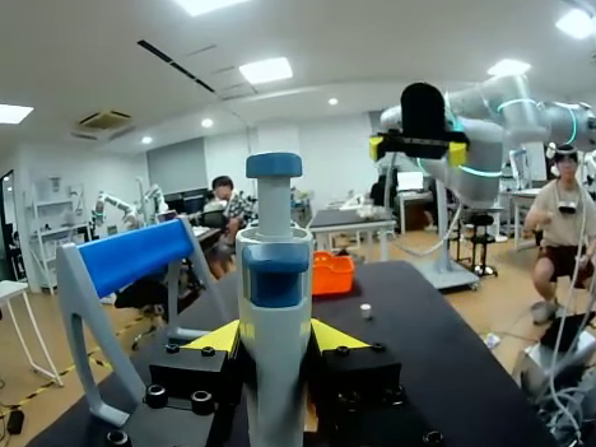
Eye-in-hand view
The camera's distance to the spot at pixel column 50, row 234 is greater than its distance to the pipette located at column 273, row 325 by 291 centimeters.
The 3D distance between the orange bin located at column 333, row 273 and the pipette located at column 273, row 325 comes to 65 centimeters.
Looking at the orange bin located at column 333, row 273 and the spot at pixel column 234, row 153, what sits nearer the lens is the orange bin located at column 333, row 273.
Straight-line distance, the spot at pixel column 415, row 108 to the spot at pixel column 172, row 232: 44 centimeters.
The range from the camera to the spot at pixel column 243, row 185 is 555 centimeters.
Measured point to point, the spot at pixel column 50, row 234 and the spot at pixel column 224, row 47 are 389 centimeters apart.
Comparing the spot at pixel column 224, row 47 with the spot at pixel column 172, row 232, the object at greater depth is the spot at pixel column 224, row 47.
